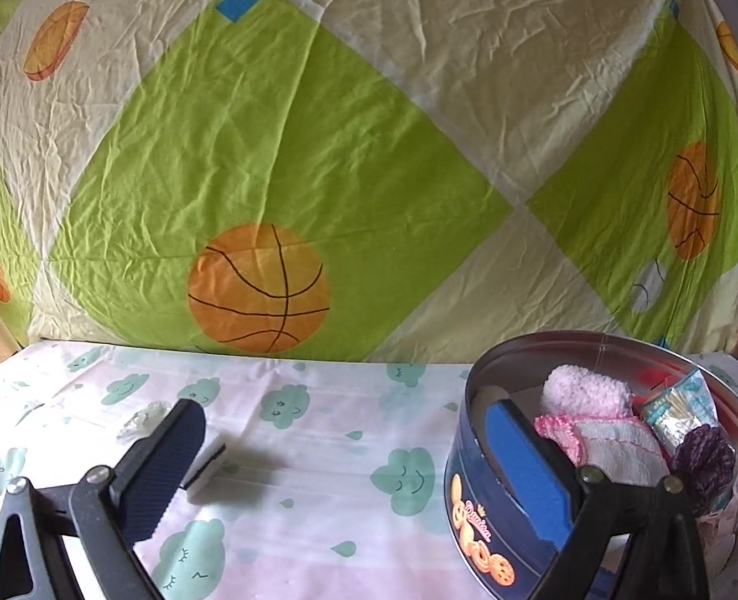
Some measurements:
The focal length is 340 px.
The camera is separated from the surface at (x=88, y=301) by 31.9 cm.
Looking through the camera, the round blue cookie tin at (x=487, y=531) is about 12.9 cm away.
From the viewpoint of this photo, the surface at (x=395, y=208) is 28.5 cm away.
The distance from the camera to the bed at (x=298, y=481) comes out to 20.6 cm.
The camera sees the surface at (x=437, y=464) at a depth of 22.5 cm.
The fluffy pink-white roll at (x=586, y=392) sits 19.6 cm from the camera.
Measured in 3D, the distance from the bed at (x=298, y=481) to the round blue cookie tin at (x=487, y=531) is 13.3 cm.
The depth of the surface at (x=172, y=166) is 26.1 cm.
